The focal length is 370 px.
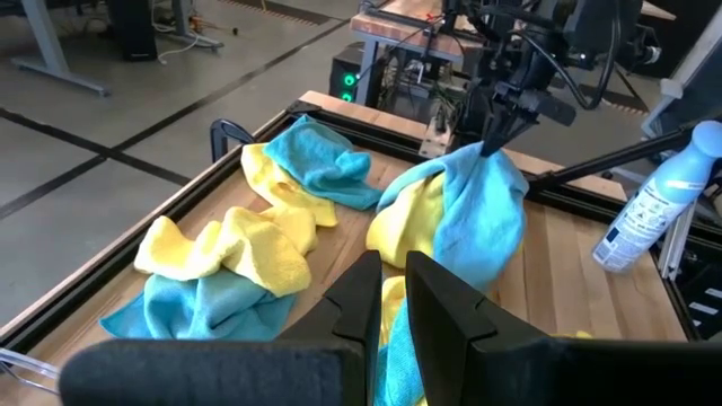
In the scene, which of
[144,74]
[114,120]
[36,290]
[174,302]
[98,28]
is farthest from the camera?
[98,28]

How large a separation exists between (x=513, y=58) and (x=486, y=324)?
1.435 ft

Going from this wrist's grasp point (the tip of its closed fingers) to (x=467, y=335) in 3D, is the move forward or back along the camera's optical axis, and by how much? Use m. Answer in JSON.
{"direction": "back", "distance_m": 0.049}

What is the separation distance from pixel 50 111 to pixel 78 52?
38.94 inches

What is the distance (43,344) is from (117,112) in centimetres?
242.2

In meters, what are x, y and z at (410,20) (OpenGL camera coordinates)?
(0.218, 0.868, -1.702)

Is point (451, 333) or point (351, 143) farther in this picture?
point (351, 143)

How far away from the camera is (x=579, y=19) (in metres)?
0.344

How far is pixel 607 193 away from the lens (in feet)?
2.454

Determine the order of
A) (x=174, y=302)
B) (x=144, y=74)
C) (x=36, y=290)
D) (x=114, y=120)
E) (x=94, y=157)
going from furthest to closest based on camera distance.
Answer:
(x=144, y=74) > (x=114, y=120) > (x=94, y=157) > (x=36, y=290) > (x=174, y=302)

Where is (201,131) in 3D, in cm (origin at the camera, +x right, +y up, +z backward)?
(-102.0, 47.2, -228.9)

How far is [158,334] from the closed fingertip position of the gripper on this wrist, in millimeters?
352

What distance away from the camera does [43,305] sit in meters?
0.382

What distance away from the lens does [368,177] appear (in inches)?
26.75

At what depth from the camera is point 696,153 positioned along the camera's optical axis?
46.0cm

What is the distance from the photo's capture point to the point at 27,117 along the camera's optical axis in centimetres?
211.6

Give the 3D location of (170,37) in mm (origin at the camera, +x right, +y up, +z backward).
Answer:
(-1814, 1588, -3410)

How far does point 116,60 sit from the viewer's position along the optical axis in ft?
9.437

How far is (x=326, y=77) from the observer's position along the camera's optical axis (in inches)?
128.66

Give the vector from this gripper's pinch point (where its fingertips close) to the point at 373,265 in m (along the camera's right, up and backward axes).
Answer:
(-0.007, 0.004, 0.017)

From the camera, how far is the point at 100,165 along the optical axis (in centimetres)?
189.3

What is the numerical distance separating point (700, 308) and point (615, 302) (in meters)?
0.333

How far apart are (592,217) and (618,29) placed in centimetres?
43.6

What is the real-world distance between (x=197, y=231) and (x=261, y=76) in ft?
9.429

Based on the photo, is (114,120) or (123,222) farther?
(114,120)

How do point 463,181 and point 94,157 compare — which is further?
point 94,157

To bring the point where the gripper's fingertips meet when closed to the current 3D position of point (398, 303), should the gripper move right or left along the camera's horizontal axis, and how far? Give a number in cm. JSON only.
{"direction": "right", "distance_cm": 3.0}
